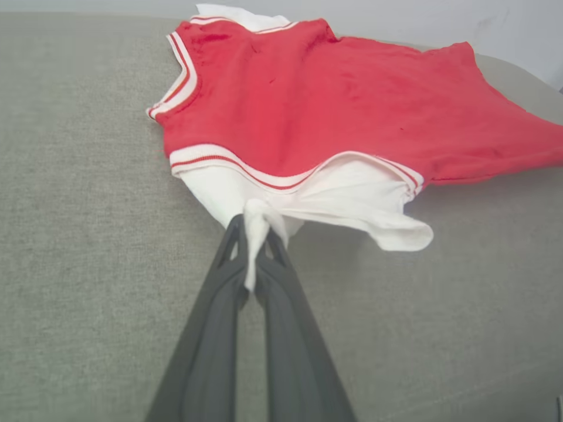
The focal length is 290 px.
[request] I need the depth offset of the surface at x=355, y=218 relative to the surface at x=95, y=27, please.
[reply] -0.183 metres
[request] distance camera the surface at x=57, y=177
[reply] 0.183 metres
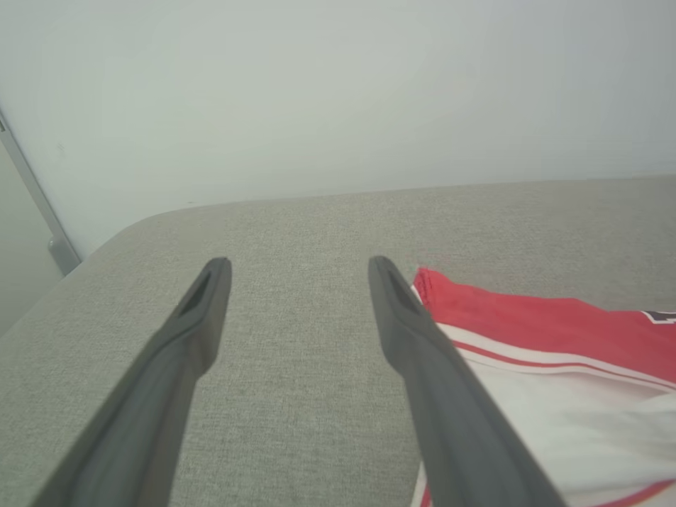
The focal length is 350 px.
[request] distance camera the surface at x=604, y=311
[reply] 0.254 metres
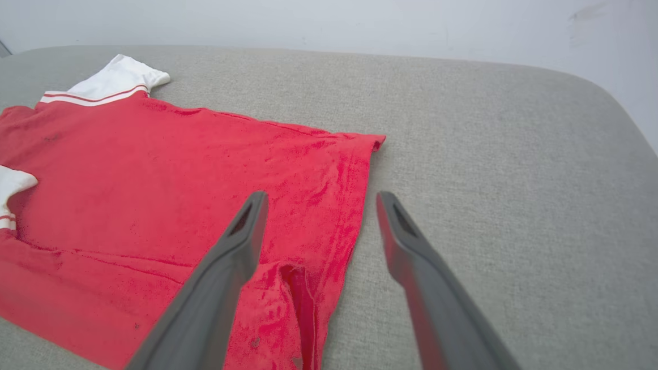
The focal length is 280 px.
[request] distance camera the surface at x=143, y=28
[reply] 0.629 metres
